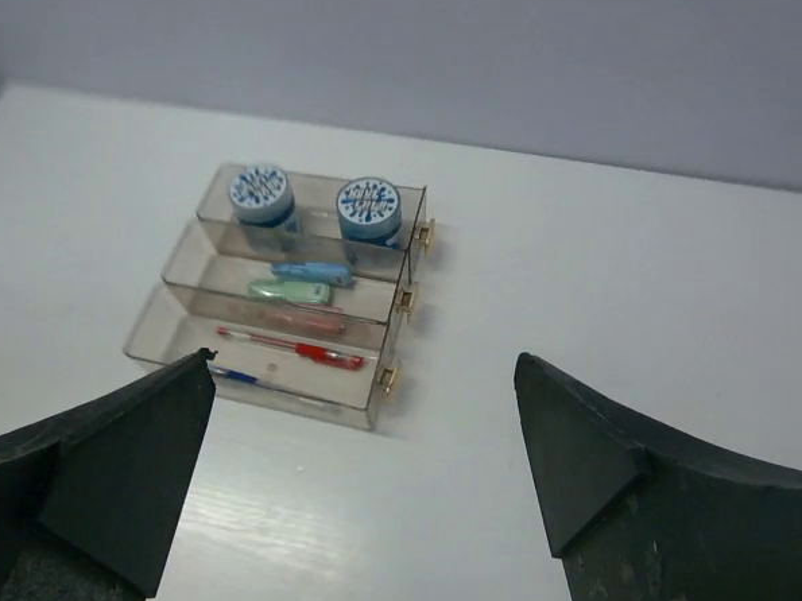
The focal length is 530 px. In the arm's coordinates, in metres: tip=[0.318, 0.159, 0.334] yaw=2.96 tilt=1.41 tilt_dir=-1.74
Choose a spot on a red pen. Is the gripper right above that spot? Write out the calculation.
Red pen: pixel (324, 356)
Going straight down, the gripper lands at: (407, 527)
Gap right in the picture ≈ -0.077 m
Gap up in the picture ≈ 0.152 m
Picture right, in the arm's axes = (cos(yaw), sin(yaw)) = (cos(2.96), sin(2.96)) = (-0.984, 0.181)
Picture up, in the arm's axes = (-sin(yaw), cos(yaw)) = (-0.181, -0.984)
Move = gap right × picture right + gap up × picture up = -0.077 × (-0.984, 0.181) + 0.152 × (-0.181, -0.984) = (0.048, -0.164) m
New position = tip + move = (0.318, 0.159) + (0.048, -0.164) = (0.366, -0.005) m
Length of the move = √(0.048² + (-0.164)²) = 0.171 m
Lined up (within 0.02 m)? 0.171 ≥ 0.02, so no
